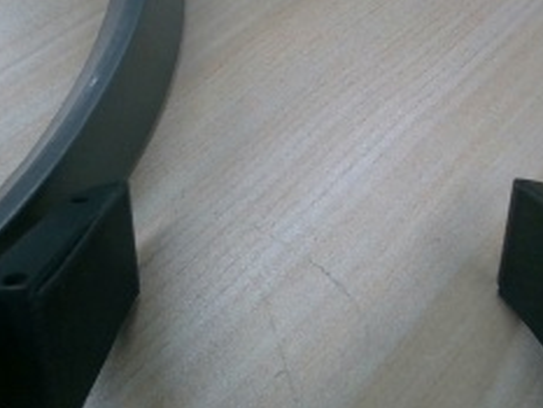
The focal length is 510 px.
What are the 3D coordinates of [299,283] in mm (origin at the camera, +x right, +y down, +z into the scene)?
(6, 16, 106)

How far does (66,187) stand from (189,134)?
37 mm

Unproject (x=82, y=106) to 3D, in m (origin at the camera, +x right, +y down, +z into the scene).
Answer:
(-0.037, -0.019, 0.100)

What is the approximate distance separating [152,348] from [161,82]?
0.063 metres

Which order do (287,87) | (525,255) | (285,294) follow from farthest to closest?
1. (287,87)
2. (285,294)
3. (525,255)

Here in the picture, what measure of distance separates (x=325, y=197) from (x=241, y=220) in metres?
0.020

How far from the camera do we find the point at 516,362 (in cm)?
9.9

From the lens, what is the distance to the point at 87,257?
7.3 cm

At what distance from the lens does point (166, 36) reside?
127 millimetres

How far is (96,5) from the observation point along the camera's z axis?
0.467 feet

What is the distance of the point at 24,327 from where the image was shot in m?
0.062

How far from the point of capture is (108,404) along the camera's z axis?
97mm

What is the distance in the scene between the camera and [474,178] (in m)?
0.117

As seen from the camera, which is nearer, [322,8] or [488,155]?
[488,155]

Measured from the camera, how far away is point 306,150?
0.120 m

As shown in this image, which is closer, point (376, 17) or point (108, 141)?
point (108, 141)

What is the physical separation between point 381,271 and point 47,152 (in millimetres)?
70

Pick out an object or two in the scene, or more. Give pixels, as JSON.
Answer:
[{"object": "grey ring", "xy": [127, 99]}]
